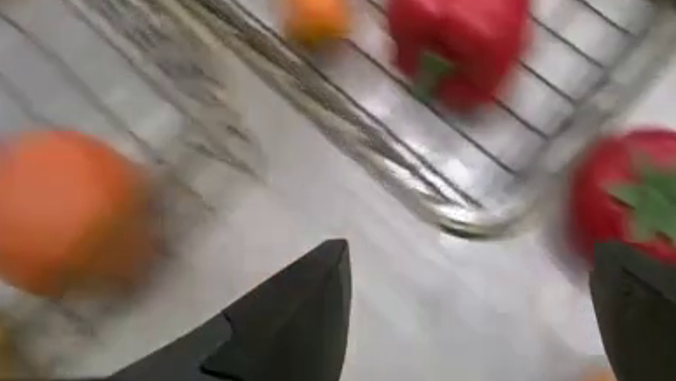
> In this picture, how far from the camera is the red tomato near (648, 194)? Give it in cm. A rough figure will do.
22
> the depth at the point at (23, 332)? Give it in cm. A rough figure will do.
32
> Which is at less depth: the point at (334, 308) or the point at (575, 320)?
point at (334, 308)
> Compute the depth of the point at (320, 177) in camera coordinates. Give it in cm. A rough figure will do.
31
> Estimate the true distance between the point at (575, 320) and the red tomato near (648, 194). Give it in cm. A rough figure will do.
8
